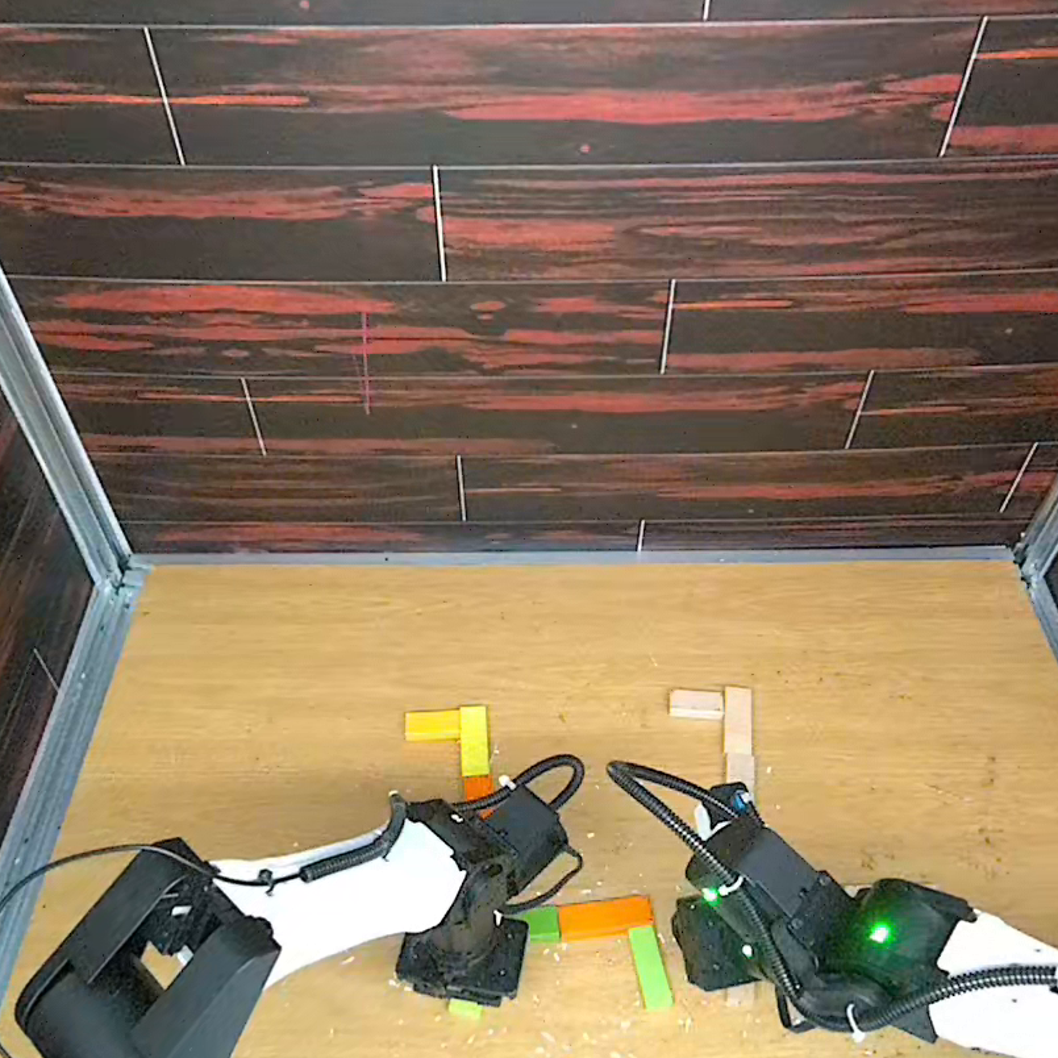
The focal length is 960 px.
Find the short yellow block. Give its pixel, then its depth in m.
(421, 728), 1.040 m
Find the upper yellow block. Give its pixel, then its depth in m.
(473, 762), 1.018 m
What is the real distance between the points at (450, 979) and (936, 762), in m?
0.59
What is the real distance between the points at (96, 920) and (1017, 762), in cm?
91.3
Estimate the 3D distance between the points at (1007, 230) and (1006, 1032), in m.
0.76
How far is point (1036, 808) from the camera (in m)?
1.00
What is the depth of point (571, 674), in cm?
109.8
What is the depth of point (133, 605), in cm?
121.1
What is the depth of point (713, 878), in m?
0.61
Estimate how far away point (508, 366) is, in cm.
101.9
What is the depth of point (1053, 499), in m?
1.16
